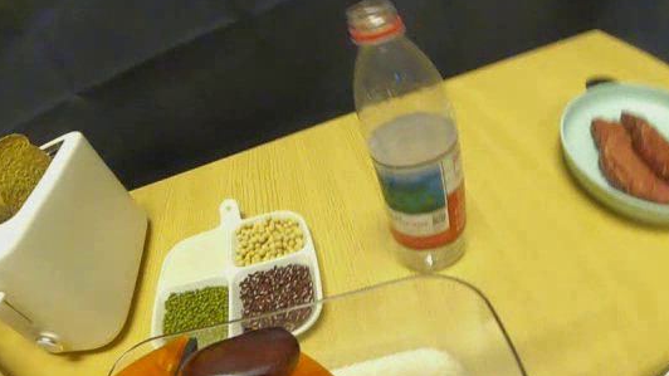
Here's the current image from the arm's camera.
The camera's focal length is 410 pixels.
depth check: the white toaster at pixel 58,260 vs the dark wooden spoon at pixel 242,367, which is farther Answer: From the camera's viewpoint, the farther of the white toaster at pixel 58,260 and the dark wooden spoon at pixel 242,367 is the white toaster.
Camera distance of the plastic bottle at pixel 411,141? Answer: The range from the camera to the plastic bottle at pixel 411,141 is 239 mm.
Camera-to-point at 159,47 range? Answer: The scene depth at the point at 159,47 is 498 mm.
Who's closer to the camera, the point at 551,200 or the point at 443,136? Answer: Looking at the point at 551,200 and the point at 443,136, the camera sits closer to the point at 443,136.
Which one is closer up, the point at 94,348 or the point at 39,278? Answer: In this photo, of the point at 94,348 and the point at 39,278, the one closer to the camera is the point at 39,278.
Compare the point at 43,11 with the wooden table at pixel 542,247: which one is closer to the camera? Answer: Of the point at 43,11 and the wooden table at pixel 542,247, the shallower in depth is the wooden table at pixel 542,247.
dist the point at 443,136 to the wooden table at pixel 542,247? Answer: The direct distance between the point at 443,136 and the wooden table at pixel 542,247 works out to 158 mm.
Determine whether the point at 64,132 is positioned at a distance of less than 220 mm from the camera. True or false? Answer: false
